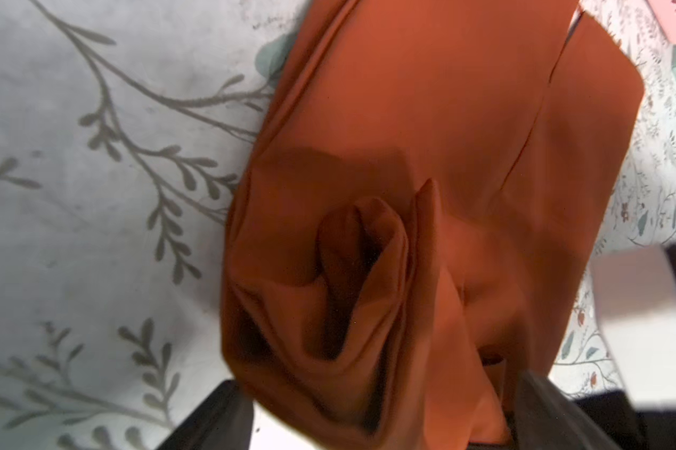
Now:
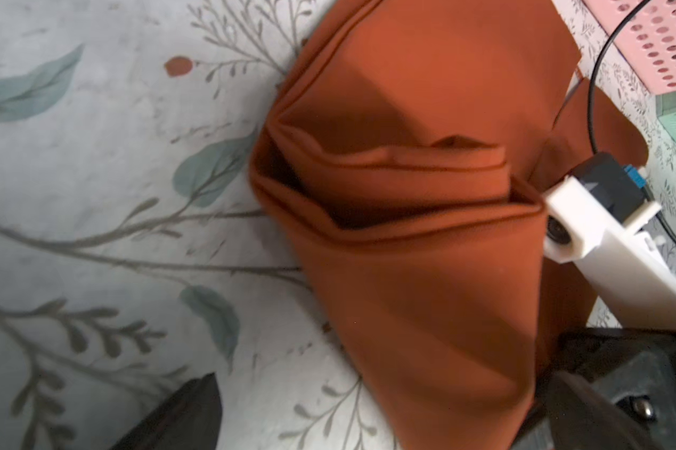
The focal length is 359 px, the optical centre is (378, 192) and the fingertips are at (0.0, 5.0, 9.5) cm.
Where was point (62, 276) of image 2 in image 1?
[176, 127]
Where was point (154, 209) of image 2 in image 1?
[241, 84]
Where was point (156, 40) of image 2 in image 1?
out of view
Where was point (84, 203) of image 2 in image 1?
[190, 71]
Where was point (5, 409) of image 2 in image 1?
[143, 222]
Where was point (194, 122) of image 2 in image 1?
[271, 13]
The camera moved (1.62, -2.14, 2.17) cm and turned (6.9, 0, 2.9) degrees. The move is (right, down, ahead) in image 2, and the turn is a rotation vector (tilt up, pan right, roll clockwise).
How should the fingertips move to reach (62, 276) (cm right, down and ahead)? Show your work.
Same point in image 1: (176, 127)
Lens distortion: small
Without the rotation = (176, 127) rotated by (-6.9, 0, -2.9) degrees = (177, 181)
Disparity in x = 177 - 62 = 115 px
Pixels from centre = 177 - 378 = -201 px
Depth = (focal length * move right - pixels from centre * move ahead) / disparity = (359 * 1.62 - (-201) * 2.17) / 115 = (581.58 - (-436.17)) / 115 = 1017.75 / 115 = 8.8 cm
Right of the camera ~ -7.8 cm
Down from the camera ~ 1.9 cm
From the fingertips = (right, down, depth) - fingertips = (-7.8, 1.9, 8.8) - (0.0, 5.0, 9.5) = (-7.8, -3.1, -0.7) cm
Would the fingertips close on that exact spot? no
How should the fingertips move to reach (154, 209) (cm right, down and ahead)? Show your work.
Same point in image 1: (241, 84)
Lens distortion: small
Without the rotation = (241, 84) rotated by (-6.9, 0, -2.9) degrees = (241, 136)
Disparity in x = 241 - 154 = 87 px
Pixels from centre = 241 - 378 = -137 px
Depth = (focal length * move right - pixels from centre * move ahead) / disparity = (359 * 1.62 - (-137) * 2.17) / 87 = (581.58 - (-297.29)) / 87 = 878.87 / 87 = 10.1 cm
Right of the camera = (x - centre x) * depth / focal length = (154 - 378) * 10.1 / 359 = -6.3 cm
Down from the camera = (y - centre y) * depth / focal length = (209 - 192) * 10.1 / 359 = 0.5 cm
From the fingertips = (right, down, depth) - fingertips = (-6.3, 0.5, 10.1) - (0.0, 5.0, 9.5) = (-6.3, -4.5, 0.6) cm
Would the fingertips close on that exact spot? no
